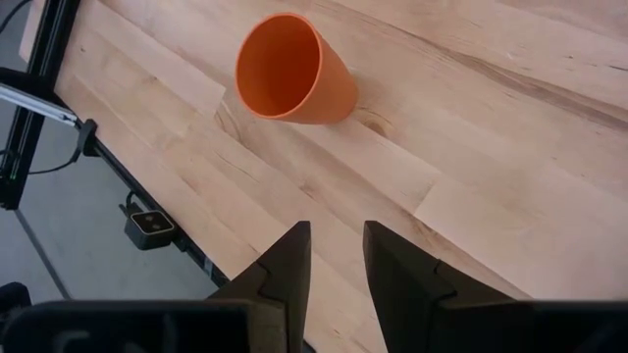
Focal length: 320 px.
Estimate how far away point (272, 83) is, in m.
0.285
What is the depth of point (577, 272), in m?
0.231
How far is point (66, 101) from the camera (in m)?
0.588
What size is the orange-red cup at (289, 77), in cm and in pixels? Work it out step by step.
Real size ≈ 9.8 cm
Opposite edges: (251, 32), (328, 123)
Apparent size = √((328 - 251)² + (123 - 32)²) = 119 px
